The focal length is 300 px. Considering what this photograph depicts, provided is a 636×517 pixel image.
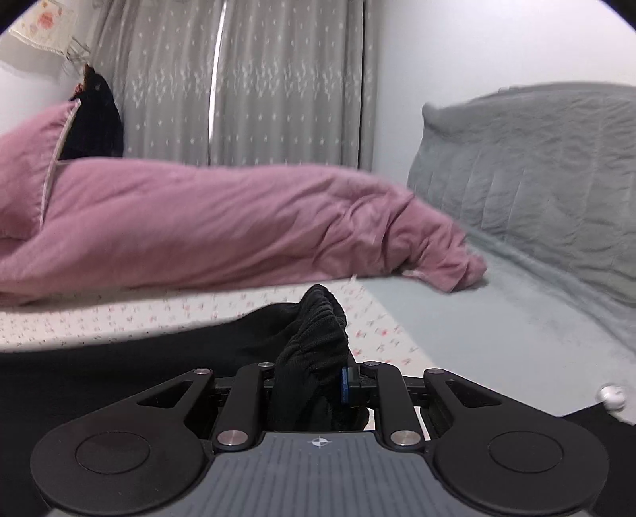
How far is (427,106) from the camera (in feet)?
4.287

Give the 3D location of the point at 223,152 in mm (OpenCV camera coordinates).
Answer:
(-756, -947, 1984)

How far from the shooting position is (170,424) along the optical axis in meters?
0.056

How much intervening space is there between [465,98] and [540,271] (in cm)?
99.9

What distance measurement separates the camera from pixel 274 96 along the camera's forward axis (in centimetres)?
190.4

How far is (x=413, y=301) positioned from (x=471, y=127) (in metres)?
0.963

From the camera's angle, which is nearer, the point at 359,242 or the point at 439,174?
the point at 359,242

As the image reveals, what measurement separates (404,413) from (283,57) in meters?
2.474

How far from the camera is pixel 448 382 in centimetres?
8.2

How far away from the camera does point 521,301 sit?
0.555m

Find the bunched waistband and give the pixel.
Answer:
(318, 330)

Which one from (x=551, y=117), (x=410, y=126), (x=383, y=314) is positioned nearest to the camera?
(x=383, y=314)

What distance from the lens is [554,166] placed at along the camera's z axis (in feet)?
2.063

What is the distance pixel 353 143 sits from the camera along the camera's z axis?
216.3 centimetres

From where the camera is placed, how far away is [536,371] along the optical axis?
337mm

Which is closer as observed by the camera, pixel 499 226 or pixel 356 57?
pixel 499 226

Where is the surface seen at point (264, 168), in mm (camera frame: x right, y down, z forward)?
(-137, -258, 646)

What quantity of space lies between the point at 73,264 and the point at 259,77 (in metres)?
2.059
